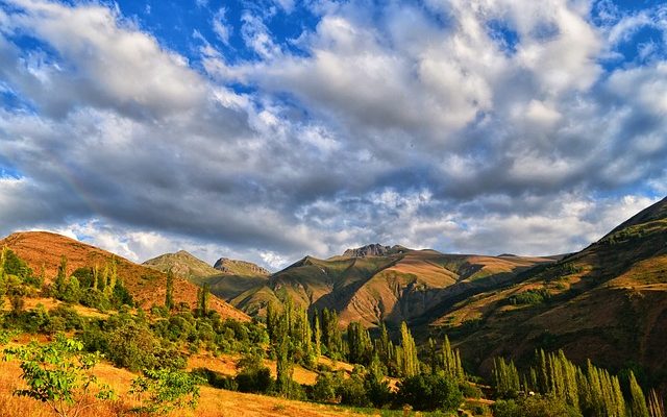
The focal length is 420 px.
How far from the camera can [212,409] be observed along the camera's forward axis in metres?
24.2

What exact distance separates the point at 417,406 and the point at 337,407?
53.4 feet

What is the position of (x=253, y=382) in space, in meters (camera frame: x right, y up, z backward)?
(-11.40, -24.82, -59.53)

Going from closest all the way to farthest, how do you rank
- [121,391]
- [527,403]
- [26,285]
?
1. [121,391]
2. [527,403]
3. [26,285]

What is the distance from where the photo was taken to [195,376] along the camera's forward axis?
21484 millimetres

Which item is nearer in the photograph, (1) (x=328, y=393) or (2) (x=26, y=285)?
(1) (x=328, y=393)

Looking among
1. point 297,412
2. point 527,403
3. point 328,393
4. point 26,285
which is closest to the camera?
point 297,412

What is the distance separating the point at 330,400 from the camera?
62.0m

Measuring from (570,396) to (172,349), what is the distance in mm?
72811

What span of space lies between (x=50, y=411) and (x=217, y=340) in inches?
2757

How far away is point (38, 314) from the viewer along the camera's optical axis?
59281 mm

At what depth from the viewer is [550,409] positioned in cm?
5041

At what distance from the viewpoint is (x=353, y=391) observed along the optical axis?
61719 millimetres

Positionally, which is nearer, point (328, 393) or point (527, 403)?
point (527, 403)

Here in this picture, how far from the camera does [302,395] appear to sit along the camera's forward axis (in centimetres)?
5975

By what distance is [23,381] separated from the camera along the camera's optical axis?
18.5 meters

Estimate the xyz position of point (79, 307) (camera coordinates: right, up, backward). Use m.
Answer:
(-45.92, -17.82, -75.31)

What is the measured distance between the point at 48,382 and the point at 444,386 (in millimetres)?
58577

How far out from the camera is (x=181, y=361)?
5866 cm

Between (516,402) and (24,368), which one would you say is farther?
(516,402)

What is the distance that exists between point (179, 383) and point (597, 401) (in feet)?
276

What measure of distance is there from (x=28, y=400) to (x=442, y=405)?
5636 cm

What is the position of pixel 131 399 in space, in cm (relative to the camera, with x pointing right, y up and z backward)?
(-1020, -967, -2105)
